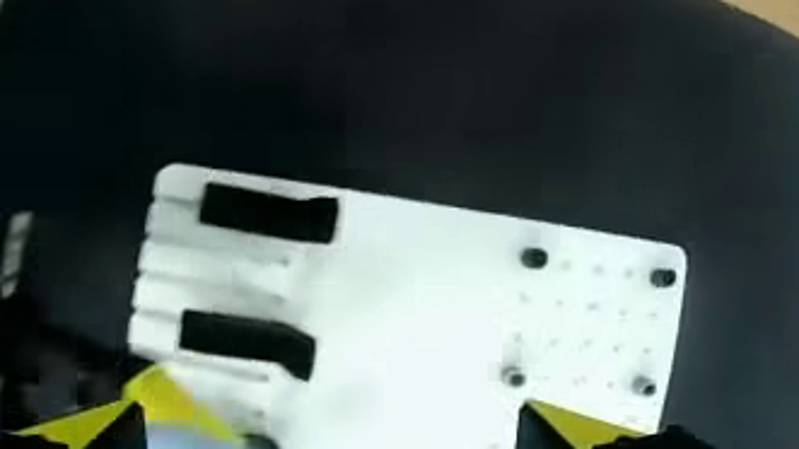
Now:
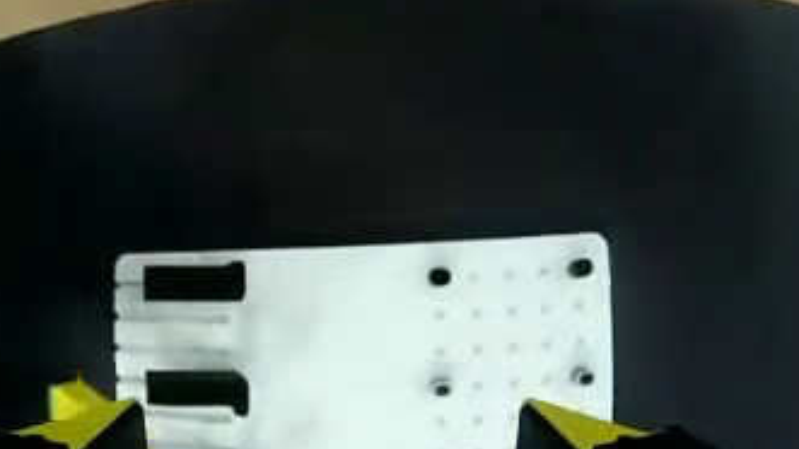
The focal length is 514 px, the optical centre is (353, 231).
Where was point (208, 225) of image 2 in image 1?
[275, 151]
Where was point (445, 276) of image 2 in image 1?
[541, 258]
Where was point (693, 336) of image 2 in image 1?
[740, 366]
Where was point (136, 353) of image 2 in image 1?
[165, 283]
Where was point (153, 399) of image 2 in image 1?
[184, 344]
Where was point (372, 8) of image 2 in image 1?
out of view
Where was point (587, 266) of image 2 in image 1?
[670, 278]
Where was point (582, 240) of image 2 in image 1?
[668, 250]
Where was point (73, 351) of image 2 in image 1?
[85, 267]
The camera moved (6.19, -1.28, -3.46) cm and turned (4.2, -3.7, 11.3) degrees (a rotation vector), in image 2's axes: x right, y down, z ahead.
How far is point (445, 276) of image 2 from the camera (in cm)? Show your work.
In image 1: (541, 258)
Lens distortion: too large to triangulate
Depth by eye ≈ 27.7 cm
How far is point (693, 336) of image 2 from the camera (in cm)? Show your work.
In image 1: (740, 366)
Lens distortion: too large to triangulate
Depth by eye ≈ 25.7 cm
